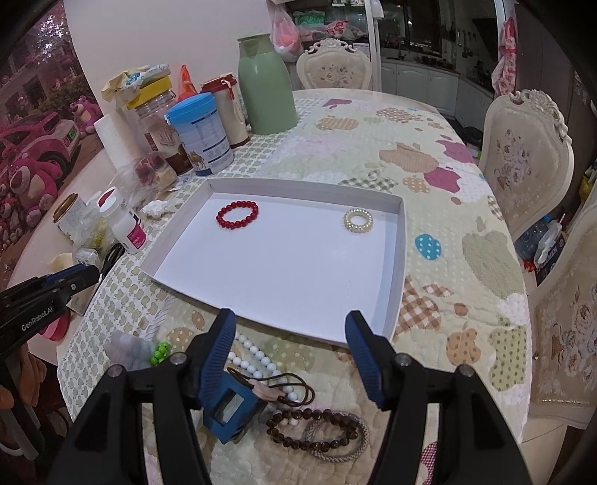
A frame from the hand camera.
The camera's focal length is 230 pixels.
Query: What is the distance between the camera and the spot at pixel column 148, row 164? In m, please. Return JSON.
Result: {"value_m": 0.407}
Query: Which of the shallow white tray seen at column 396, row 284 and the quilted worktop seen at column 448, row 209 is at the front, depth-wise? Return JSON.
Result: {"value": "shallow white tray"}
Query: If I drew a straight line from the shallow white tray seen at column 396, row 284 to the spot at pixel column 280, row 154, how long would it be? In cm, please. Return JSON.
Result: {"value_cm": 36.1}
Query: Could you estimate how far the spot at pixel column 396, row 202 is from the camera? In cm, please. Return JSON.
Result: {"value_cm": 28.8}
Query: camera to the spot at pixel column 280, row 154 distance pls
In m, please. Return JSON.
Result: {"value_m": 0.454}
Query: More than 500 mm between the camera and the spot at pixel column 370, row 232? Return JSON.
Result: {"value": false}
